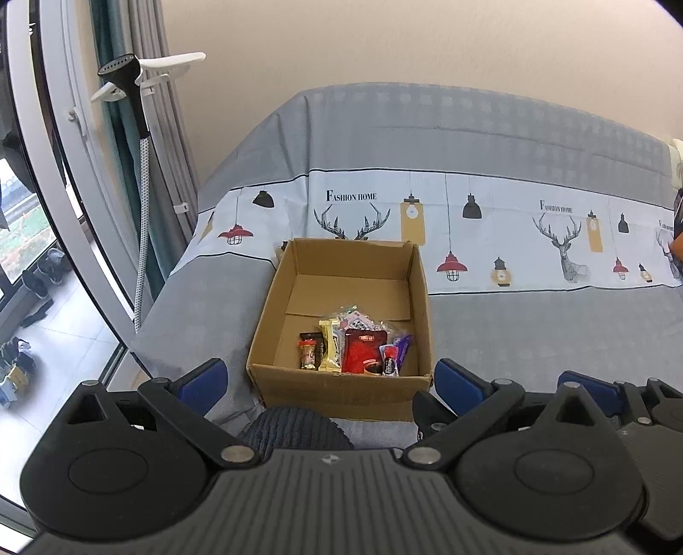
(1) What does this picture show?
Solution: It shows a gripper in front of a cardboard box of small packaged items, set against a grey and white printed cover in a room beside a glass door.
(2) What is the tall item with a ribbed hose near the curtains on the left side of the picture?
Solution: It looks like a garment steamer with a black head, resting on a white holder.
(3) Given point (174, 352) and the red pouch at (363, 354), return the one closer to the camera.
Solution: point (174, 352)
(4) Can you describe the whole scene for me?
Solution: An open cardboard box holding small, colourful packets sits on a surface covered with a grey cloth that has a white printed band. Black gripper parts with blue pads fill the bottom of the view. On the left are curtains, a handheld device on a stand, and a glass door leading to a tiled area with shoes on the floor.
